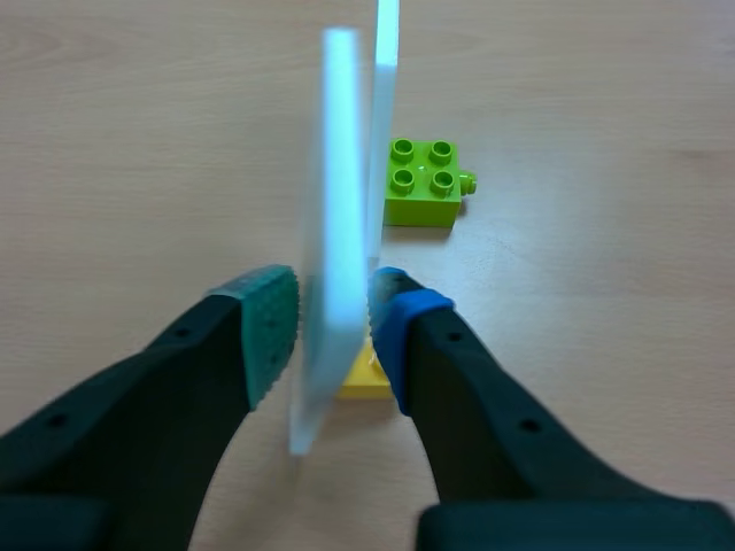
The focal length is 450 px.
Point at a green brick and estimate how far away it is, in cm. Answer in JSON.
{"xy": [424, 199], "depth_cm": 18.2}
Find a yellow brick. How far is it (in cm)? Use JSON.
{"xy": [362, 377], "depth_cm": 15.7}
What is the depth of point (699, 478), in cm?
15.7
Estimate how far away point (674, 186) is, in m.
0.22
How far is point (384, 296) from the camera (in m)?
0.11
